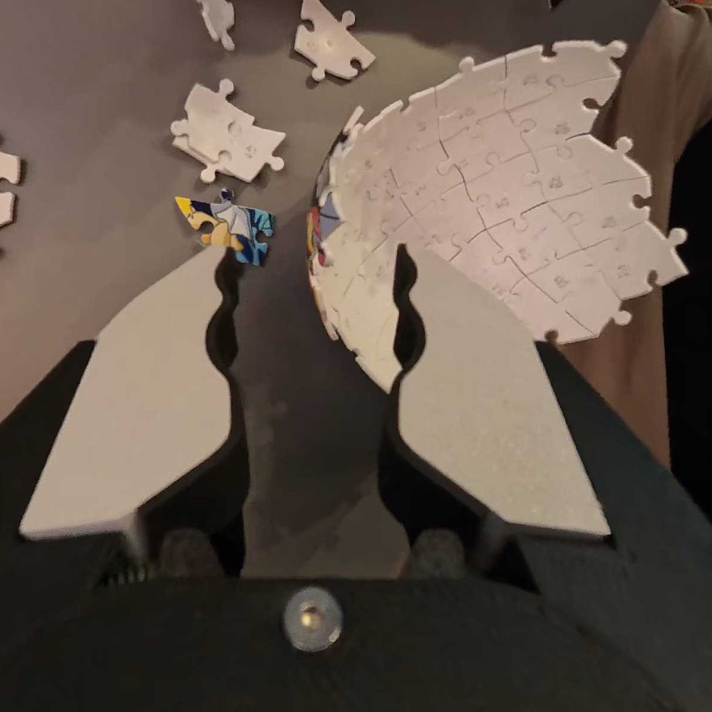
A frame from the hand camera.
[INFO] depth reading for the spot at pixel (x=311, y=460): 9 inches.
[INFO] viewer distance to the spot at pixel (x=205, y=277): 4 inches.
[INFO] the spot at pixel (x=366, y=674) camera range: 2 inches.
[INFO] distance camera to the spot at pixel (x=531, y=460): 3 inches.
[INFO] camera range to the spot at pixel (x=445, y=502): 3 inches.
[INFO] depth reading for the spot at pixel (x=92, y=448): 3 inches.
